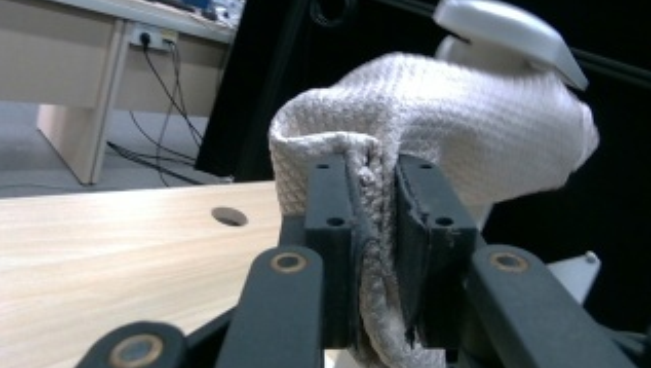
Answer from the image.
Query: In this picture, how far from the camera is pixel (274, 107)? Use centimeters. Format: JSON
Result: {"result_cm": 165.9}
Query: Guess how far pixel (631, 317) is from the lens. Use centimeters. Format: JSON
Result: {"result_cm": 109.4}
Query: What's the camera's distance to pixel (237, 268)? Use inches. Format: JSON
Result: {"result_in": 19.9}
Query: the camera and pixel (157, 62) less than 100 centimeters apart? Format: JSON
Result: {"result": false}
